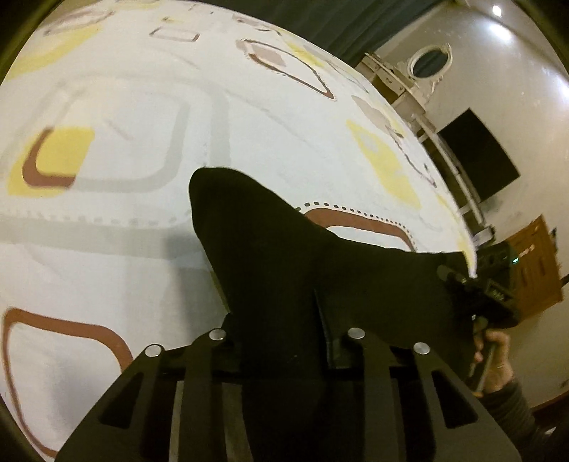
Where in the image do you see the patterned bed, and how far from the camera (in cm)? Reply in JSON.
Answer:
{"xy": [117, 198], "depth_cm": 11.2}

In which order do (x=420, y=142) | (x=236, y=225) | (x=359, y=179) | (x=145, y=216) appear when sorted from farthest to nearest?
(x=420, y=142)
(x=359, y=179)
(x=145, y=216)
(x=236, y=225)

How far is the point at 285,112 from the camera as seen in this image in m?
0.272

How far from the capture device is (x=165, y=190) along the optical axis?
135 mm

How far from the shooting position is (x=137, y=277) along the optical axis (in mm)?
103

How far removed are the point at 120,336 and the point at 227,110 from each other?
0.234 meters

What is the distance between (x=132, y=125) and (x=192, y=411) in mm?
207

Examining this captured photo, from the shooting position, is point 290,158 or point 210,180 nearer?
point 210,180

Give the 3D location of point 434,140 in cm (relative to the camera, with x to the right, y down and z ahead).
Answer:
(138.7, -90.7, 154.5)

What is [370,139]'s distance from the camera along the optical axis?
1.397 feet

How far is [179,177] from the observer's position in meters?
0.145

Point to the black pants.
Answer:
(291,256)

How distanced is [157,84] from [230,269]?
0.241 metres

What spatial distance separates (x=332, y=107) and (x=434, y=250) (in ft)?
1.198

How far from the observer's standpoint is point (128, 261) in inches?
4.05

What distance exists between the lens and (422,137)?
5.401ft

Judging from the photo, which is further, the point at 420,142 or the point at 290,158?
the point at 420,142

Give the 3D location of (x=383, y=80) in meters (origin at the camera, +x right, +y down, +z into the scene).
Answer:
(1.118, -1.804, 1.838)

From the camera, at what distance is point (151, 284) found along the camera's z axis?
106 mm
